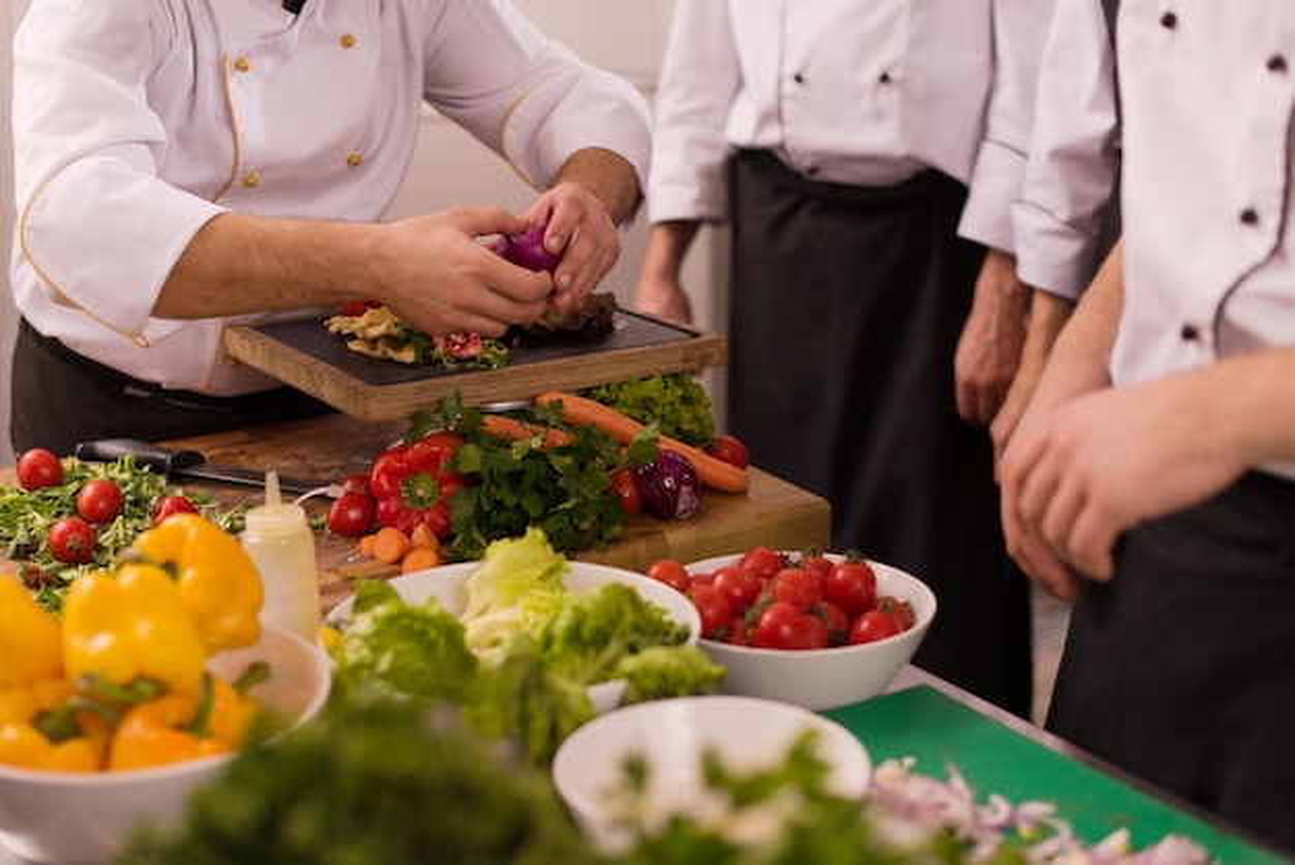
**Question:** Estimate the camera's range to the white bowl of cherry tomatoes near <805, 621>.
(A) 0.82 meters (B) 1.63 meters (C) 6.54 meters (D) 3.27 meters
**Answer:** (B) 1.63 meters

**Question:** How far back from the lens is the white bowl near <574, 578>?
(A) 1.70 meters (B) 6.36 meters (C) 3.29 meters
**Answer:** (A) 1.70 meters

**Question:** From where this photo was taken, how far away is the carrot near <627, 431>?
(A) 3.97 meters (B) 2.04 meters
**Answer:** (B) 2.04 meters

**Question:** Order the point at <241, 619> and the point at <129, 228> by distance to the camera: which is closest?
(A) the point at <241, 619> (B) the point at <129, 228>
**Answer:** (A) the point at <241, 619>

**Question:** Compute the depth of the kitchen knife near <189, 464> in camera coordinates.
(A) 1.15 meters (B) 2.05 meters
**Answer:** (B) 2.05 meters

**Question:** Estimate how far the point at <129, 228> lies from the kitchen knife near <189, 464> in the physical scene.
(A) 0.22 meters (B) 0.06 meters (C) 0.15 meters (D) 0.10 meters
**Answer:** (A) 0.22 meters

